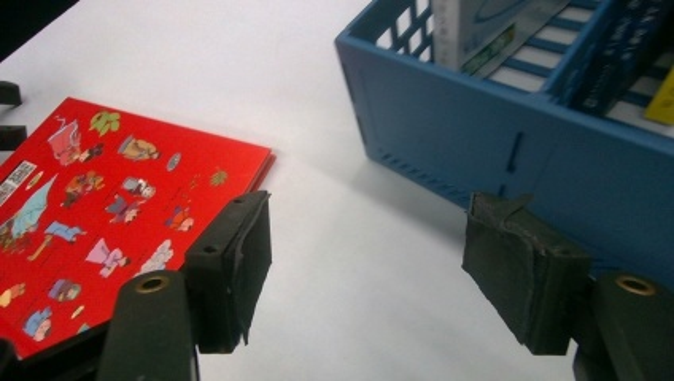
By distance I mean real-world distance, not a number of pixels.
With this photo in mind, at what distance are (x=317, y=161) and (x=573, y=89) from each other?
145mm

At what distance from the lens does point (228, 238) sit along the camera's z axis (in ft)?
0.24

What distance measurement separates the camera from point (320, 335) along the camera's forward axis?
0.17 m

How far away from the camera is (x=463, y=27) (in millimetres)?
179

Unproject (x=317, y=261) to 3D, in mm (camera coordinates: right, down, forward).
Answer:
(-11, 40, 195)

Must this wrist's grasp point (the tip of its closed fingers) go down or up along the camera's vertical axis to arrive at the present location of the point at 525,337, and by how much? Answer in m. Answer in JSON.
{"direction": "down", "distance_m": 0.025}

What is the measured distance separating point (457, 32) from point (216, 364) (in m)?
0.21

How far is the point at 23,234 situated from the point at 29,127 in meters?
0.15

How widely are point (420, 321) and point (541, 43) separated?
198 millimetres

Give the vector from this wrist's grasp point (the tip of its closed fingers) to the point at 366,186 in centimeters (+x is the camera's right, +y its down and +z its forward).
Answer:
(0.9, -0.9, 9.9)

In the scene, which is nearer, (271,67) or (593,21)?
(593,21)

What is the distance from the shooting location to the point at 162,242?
21.6 cm

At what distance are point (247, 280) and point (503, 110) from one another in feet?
0.32

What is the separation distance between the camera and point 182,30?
0.36 m

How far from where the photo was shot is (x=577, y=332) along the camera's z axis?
66 mm

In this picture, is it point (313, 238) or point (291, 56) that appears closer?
point (313, 238)

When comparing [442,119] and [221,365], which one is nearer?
[442,119]

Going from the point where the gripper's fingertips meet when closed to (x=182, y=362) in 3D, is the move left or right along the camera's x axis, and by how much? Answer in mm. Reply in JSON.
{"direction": "left", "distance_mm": 31}

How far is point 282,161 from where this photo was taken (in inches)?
9.32

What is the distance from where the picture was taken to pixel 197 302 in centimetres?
6.8

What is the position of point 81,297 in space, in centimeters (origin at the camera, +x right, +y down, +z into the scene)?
(-15.6, 6.6, 21.0)

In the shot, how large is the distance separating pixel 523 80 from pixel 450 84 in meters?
0.13

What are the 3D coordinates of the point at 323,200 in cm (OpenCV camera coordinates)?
(-0.8, 0.6, 21.3)

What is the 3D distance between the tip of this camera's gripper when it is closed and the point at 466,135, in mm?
59

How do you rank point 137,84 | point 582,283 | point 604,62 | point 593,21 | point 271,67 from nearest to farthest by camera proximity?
point 582,283, point 593,21, point 604,62, point 271,67, point 137,84

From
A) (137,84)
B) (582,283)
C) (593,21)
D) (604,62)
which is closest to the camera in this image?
(582,283)

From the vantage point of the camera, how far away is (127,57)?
14.04 inches
